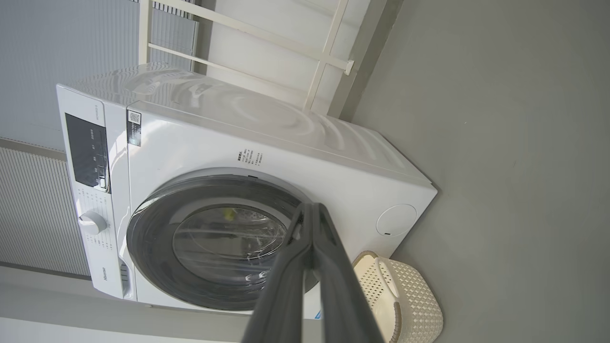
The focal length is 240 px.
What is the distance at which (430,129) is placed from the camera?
636mm

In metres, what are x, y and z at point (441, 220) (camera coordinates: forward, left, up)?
(0.532, -0.316, -0.116)

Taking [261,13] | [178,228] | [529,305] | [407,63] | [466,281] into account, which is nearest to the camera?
[529,305]

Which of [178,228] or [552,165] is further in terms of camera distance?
[178,228]

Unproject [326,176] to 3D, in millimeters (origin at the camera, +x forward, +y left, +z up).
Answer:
(481, -47, -14)

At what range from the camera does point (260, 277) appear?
0.646 meters

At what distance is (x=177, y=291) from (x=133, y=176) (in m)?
0.339

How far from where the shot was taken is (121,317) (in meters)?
1.410

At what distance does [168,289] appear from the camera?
587 millimetres

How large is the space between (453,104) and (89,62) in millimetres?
1409

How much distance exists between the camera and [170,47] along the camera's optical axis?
0.992 metres

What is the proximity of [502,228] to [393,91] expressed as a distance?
0.598 metres

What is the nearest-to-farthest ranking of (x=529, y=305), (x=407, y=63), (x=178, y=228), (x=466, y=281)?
(x=529, y=305), (x=466, y=281), (x=178, y=228), (x=407, y=63)

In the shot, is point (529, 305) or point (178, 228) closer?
point (529, 305)

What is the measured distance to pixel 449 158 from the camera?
1.804 feet

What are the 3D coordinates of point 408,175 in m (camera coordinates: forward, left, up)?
(0.543, -0.244, -0.012)

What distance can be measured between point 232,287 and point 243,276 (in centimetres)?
4.1

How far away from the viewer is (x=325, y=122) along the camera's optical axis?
2.260ft

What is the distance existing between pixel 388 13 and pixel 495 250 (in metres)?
0.926

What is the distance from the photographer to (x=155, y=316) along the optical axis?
4.813 ft

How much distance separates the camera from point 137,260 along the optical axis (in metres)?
0.512

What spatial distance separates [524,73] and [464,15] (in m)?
0.287

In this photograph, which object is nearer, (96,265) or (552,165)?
(552,165)
